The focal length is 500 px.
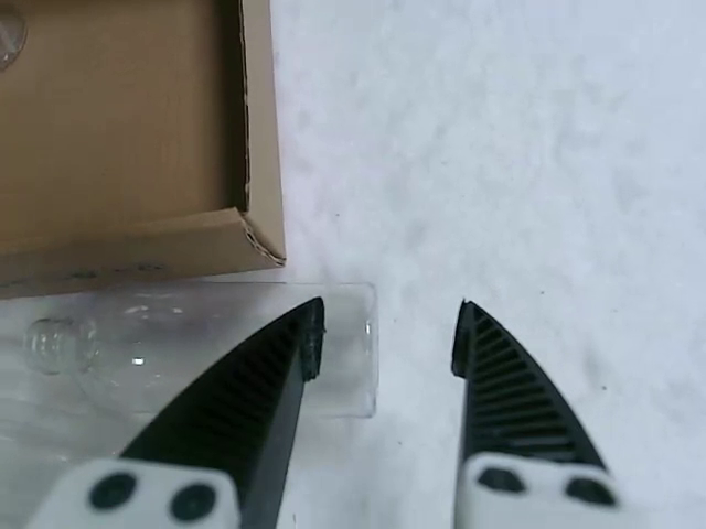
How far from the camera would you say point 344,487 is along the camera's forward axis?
0.16 meters

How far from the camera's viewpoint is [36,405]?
180mm

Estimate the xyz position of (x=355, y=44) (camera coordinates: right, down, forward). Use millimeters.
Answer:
(-4, -94, 212)

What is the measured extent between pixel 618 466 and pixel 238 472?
0.13m

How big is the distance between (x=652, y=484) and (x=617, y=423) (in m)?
0.02

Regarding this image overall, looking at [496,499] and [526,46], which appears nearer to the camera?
[496,499]

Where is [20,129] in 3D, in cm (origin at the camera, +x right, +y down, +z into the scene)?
(-14.7, -5.8, 21.3)

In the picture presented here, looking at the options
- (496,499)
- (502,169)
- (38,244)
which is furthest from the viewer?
(502,169)

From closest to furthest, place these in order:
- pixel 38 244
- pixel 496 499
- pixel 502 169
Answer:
pixel 496 499
pixel 38 244
pixel 502 169

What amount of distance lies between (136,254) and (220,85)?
94mm

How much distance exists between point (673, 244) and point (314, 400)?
0.14 meters

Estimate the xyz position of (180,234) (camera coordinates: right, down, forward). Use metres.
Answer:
(-0.051, -0.009, 0.139)

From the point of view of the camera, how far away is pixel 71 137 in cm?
20.9

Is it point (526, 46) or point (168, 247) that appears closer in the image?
point (168, 247)

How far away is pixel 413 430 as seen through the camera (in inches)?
6.58

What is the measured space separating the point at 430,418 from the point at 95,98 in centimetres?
19.0

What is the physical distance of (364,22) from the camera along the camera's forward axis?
0.21m

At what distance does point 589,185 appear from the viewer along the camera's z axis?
0.19m

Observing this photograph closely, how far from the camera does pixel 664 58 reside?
0.20 m

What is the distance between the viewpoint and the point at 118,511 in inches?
2.76

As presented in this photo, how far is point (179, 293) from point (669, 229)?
0.18 metres

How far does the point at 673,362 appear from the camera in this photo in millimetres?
167
